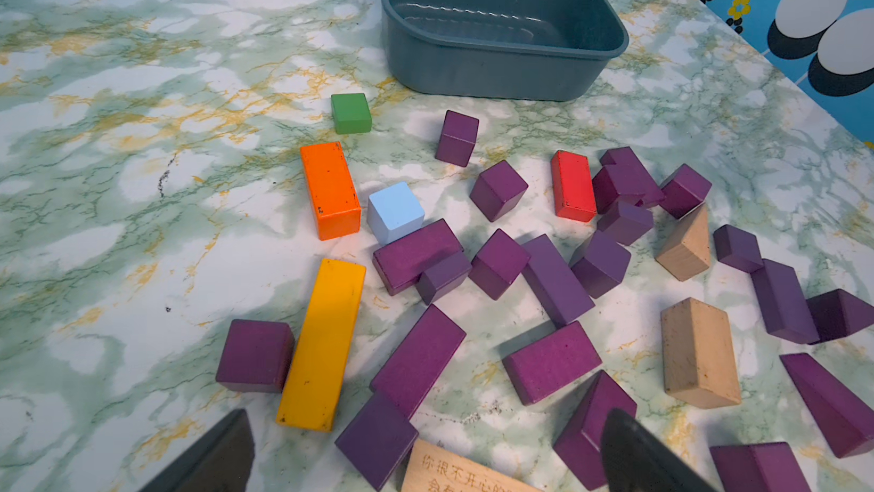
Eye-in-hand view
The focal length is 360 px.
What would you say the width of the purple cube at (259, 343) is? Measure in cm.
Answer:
3.4 cm
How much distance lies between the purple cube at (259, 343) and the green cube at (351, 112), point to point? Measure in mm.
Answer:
190 mm
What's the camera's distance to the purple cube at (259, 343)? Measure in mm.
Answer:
188 mm
